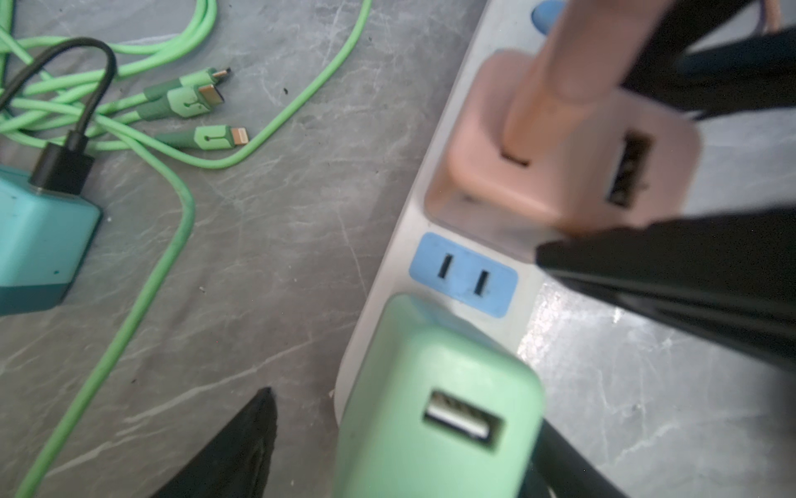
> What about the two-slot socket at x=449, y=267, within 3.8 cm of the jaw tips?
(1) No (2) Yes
1
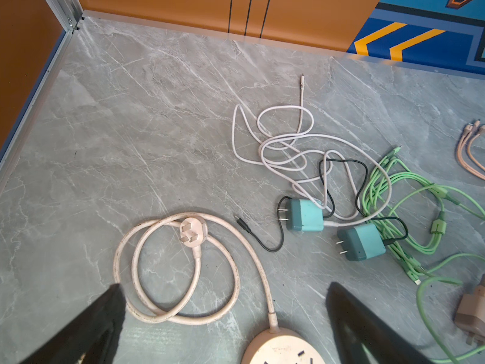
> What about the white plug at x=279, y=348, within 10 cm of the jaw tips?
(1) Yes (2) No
2
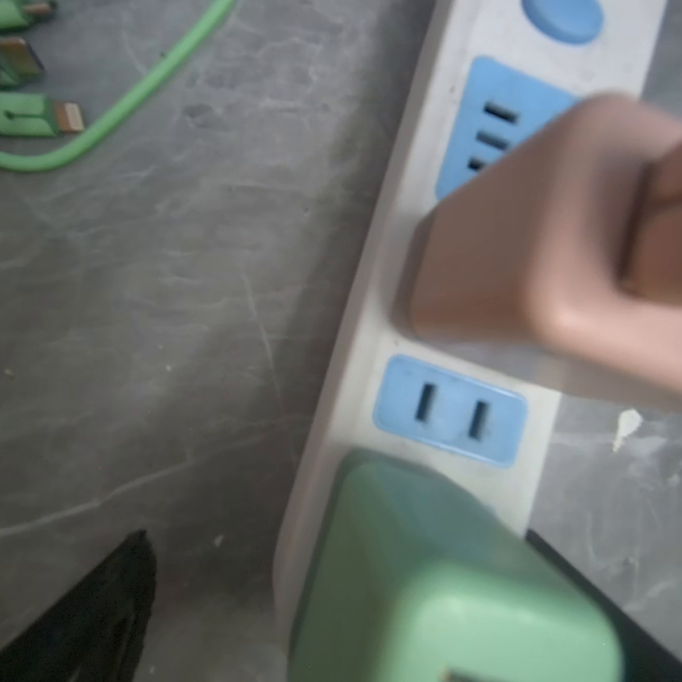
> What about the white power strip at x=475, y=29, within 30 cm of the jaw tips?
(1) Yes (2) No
1
